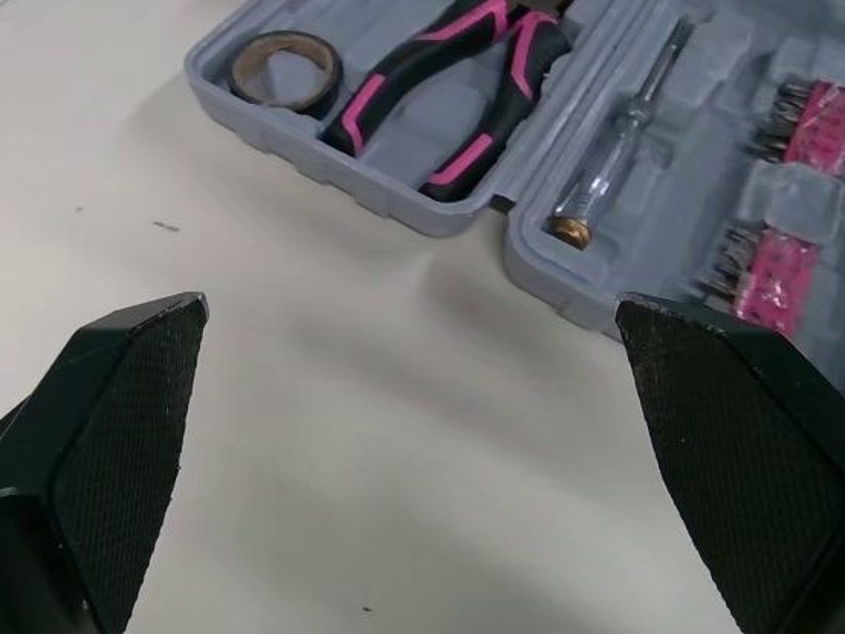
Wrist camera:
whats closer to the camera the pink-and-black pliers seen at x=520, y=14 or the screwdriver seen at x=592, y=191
the screwdriver

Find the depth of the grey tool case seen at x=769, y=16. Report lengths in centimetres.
25.1 centimetres

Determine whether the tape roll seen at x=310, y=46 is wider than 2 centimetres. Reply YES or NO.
YES

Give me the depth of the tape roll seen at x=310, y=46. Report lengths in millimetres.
232 millimetres

